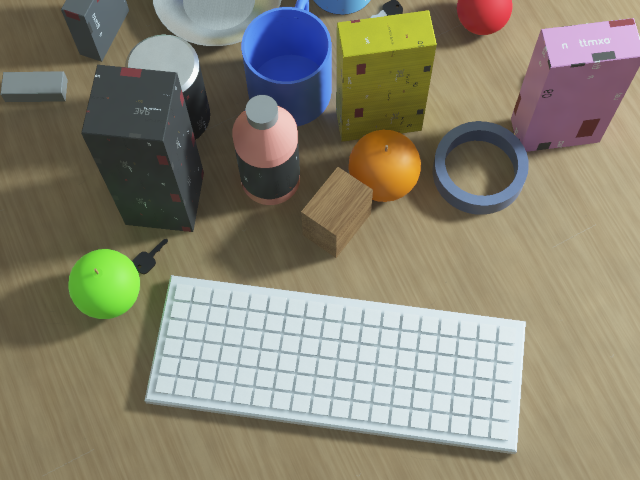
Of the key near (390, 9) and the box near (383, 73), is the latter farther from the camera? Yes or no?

no

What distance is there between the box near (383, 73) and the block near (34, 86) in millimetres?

392 mm

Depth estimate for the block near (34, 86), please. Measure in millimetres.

1110 mm

